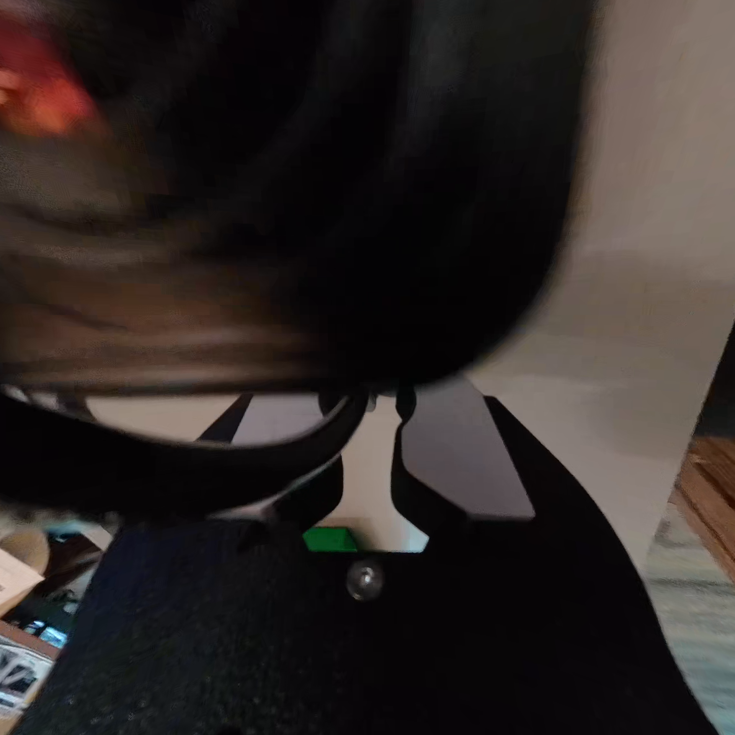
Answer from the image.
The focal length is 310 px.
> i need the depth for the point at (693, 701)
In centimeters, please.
4.1 cm
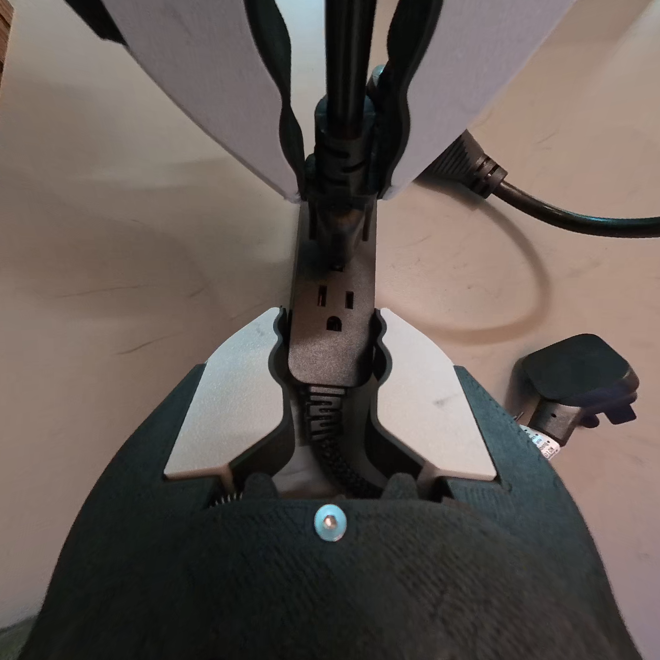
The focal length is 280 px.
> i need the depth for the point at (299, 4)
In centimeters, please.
21.0 cm
